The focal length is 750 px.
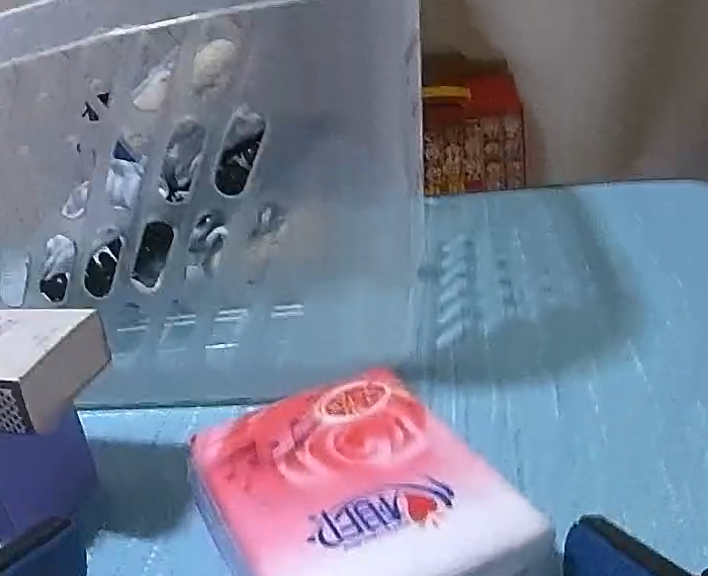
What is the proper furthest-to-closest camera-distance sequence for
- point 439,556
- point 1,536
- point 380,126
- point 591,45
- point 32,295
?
point 591,45
point 32,295
point 380,126
point 1,536
point 439,556

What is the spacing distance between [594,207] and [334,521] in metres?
0.25

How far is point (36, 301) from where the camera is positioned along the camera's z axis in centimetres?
21.4

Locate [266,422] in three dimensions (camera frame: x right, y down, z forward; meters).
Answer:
(-0.019, 0.030, 0.165)

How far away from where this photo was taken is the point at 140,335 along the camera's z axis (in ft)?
0.71

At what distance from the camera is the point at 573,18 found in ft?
3.58

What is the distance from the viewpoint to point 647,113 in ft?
3.81

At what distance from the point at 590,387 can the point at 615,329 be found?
0.04m

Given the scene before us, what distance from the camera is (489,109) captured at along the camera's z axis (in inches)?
42.84

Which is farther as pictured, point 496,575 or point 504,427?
point 504,427

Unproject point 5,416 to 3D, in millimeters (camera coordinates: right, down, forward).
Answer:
(-77, 27, 153)

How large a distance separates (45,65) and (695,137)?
4.016 feet

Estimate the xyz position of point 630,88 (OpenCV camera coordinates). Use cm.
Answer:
(44.8, -33.0, 114.3)

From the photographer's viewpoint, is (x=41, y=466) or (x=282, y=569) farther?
(x=41, y=466)

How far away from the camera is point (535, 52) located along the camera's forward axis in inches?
43.59

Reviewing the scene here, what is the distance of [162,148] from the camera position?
18.5 centimetres

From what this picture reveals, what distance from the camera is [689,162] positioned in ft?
3.93

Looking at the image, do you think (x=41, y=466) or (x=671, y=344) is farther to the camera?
(x=671, y=344)

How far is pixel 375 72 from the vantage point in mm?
182

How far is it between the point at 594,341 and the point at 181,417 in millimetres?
131

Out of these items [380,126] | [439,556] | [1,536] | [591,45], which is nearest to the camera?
[439,556]

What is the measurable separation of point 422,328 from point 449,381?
0.03 m

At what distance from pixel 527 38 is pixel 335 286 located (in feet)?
3.30
